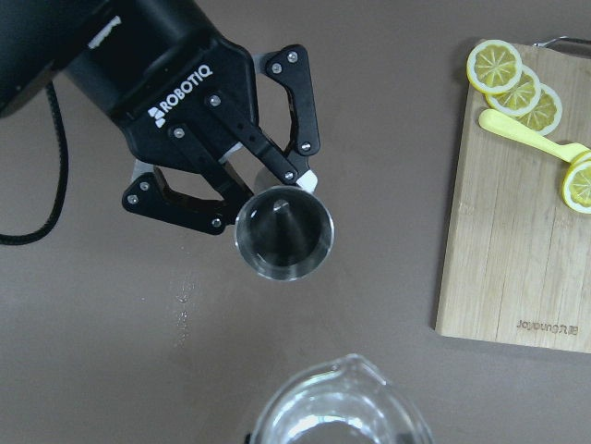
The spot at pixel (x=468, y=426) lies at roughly 49.9 cm from the camera.
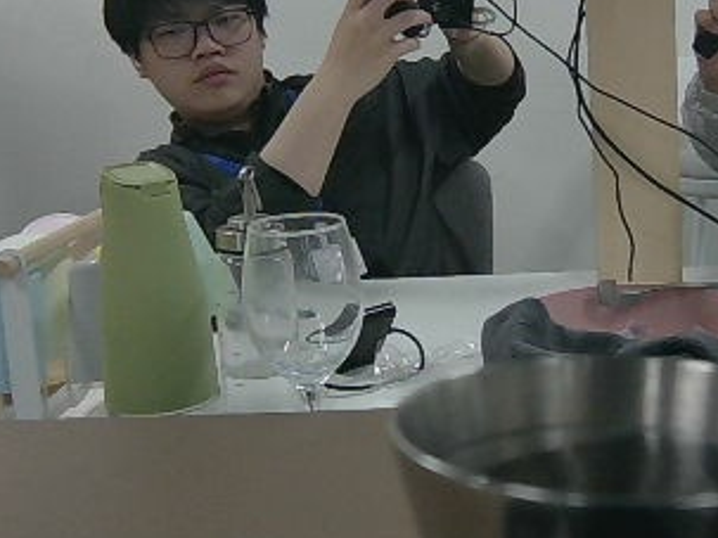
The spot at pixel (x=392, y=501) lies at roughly 52.1 cm from the camera.
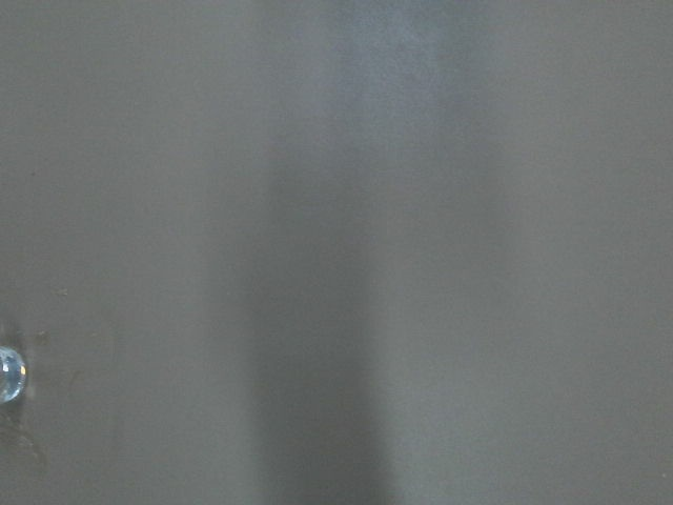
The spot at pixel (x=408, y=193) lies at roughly 36.9 cm from the camera.
